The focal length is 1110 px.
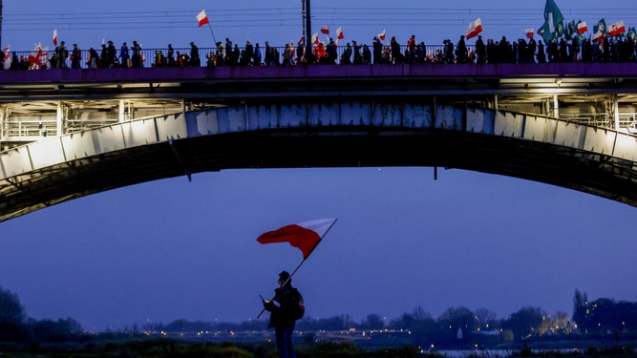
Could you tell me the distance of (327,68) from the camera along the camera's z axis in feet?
129

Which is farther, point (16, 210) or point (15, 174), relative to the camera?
point (16, 210)

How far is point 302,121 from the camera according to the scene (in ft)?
132

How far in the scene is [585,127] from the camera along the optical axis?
3988 cm

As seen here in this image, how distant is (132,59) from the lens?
131ft

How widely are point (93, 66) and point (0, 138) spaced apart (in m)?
4.38

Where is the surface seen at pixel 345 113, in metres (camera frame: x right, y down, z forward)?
(0.97, -2.40, 40.35)

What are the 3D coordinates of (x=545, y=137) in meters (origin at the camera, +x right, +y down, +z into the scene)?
(8.13, -1.47, 39.80)

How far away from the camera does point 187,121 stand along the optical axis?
39655mm

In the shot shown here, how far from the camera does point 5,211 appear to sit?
46613 millimetres

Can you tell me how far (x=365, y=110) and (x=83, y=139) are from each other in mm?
10173

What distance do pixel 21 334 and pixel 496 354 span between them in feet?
121

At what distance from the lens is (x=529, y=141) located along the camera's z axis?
39851 millimetres

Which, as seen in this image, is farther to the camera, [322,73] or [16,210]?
[16,210]

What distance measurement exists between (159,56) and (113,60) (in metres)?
1.68

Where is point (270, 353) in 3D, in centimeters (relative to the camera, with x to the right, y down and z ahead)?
(-165, 602, 3822)

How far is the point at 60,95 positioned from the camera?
3984 centimetres

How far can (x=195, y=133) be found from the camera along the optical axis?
130 ft

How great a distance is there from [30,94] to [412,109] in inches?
545

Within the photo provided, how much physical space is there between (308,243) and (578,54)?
20894 mm
